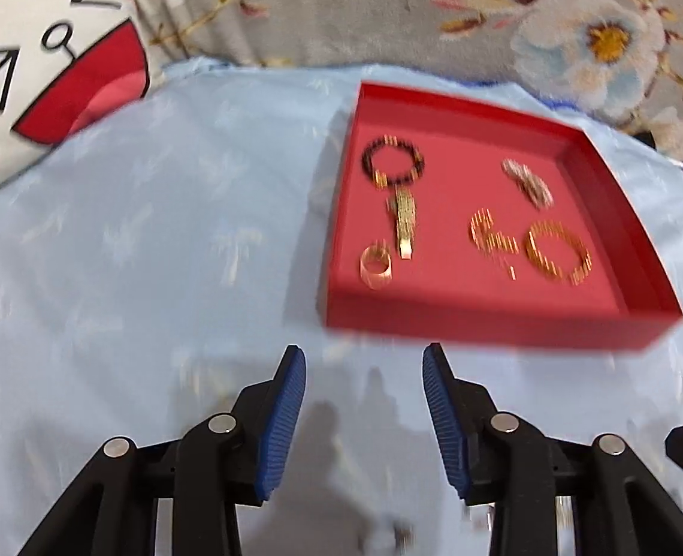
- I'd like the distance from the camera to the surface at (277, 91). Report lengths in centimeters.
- 36.4 centimeters.
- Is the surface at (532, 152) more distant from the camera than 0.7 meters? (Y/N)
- N.
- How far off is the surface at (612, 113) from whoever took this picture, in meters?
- 0.395 meters.
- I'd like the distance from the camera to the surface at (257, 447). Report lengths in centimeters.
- 7.4 centimeters.
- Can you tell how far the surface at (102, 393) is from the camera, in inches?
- 6.4 inches.
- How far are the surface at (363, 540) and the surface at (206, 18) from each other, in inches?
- 21.5 inches.
